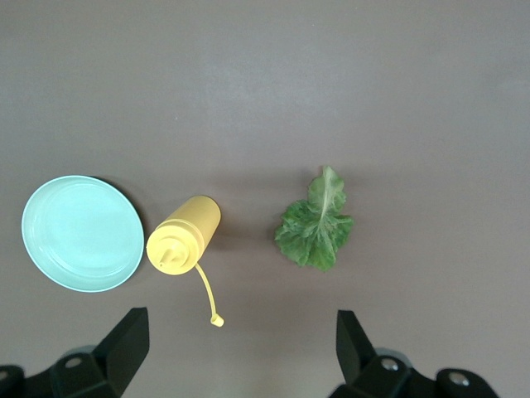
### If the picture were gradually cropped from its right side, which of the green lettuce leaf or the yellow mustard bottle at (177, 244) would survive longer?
The yellow mustard bottle.

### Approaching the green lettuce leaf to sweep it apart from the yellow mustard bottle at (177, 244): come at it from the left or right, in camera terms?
Left.

